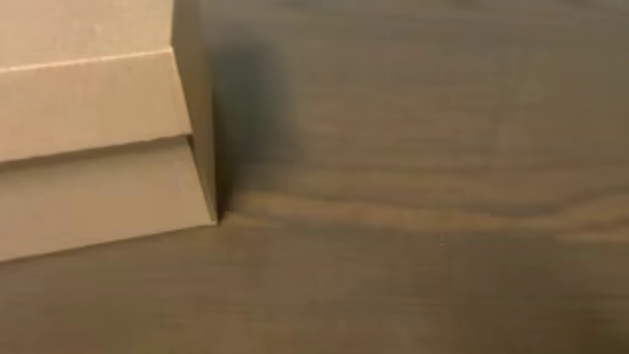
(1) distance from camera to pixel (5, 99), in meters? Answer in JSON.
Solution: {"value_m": 0.280}
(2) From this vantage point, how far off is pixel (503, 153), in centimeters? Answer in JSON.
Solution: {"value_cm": 36.4}
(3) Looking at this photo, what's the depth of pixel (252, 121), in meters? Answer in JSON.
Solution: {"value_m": 0.410}
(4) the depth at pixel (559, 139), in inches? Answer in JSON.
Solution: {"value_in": 14.5}
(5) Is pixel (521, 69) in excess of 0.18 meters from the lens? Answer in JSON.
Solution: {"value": true}
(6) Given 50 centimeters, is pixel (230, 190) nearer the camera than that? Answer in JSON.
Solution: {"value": true}
